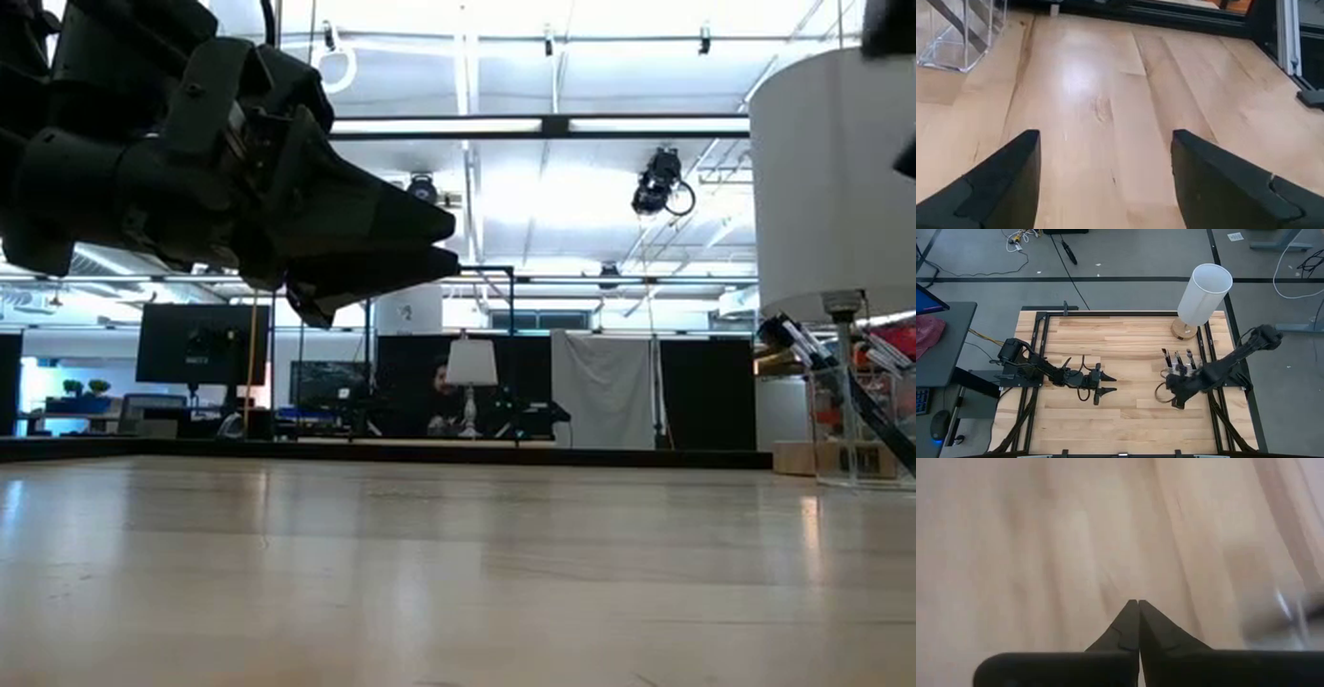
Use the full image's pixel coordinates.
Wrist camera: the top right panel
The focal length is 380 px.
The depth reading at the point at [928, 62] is 352 millimeters.
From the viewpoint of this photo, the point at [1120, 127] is 334 millimeters away.
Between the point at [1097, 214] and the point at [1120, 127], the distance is 102 millimeters.
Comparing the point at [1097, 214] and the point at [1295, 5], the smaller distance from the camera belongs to the point at [1097, 214].
